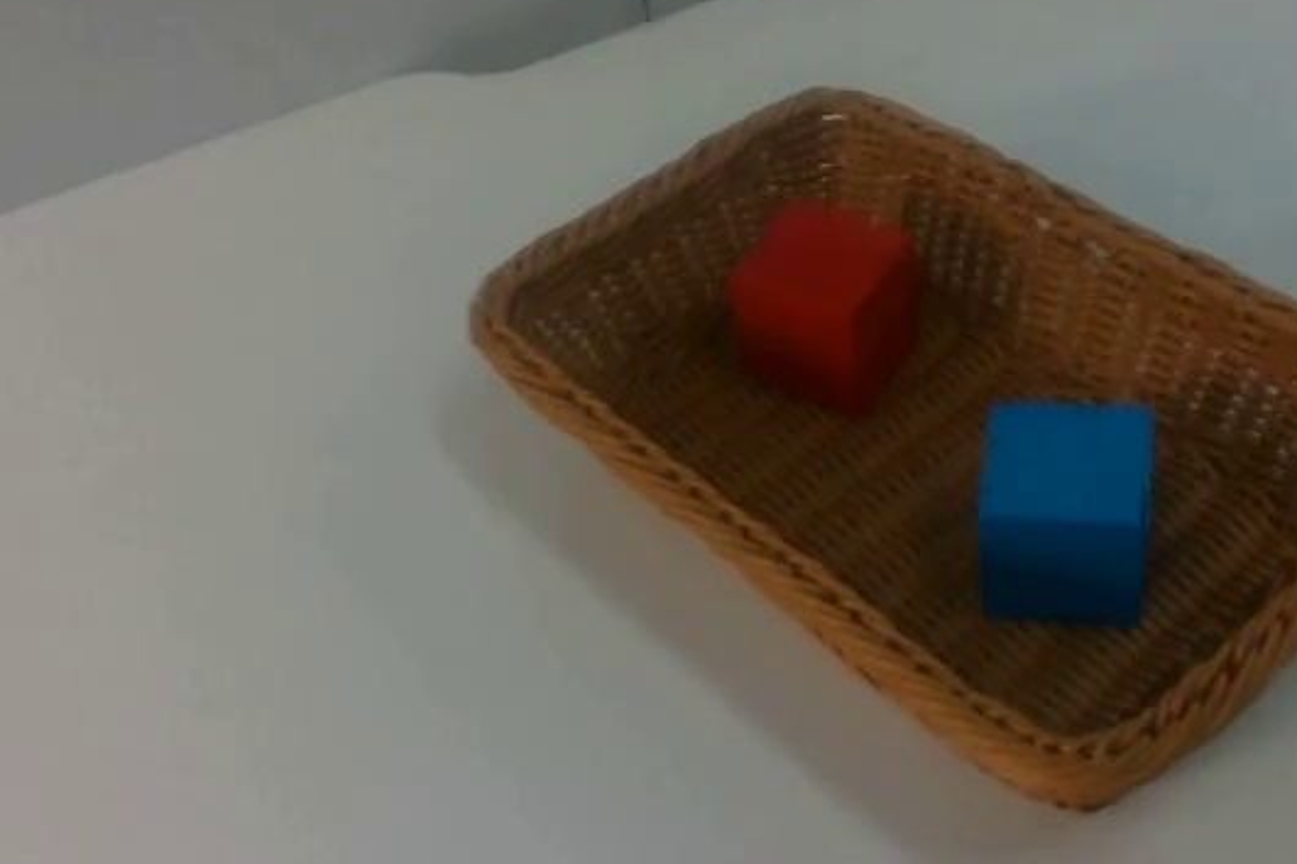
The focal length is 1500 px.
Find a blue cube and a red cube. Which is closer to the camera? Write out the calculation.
Blue cube: pixel (1068, 466), depth ≈ 45.6 cm
Red cube: pixel (823, 299), depth ≈ 51.6 cm
Comparison: 45.6 < 51.6
Closer to the camera: blue cube
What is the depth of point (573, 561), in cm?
52.7
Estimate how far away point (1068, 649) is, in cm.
47.7
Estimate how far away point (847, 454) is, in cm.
53.9
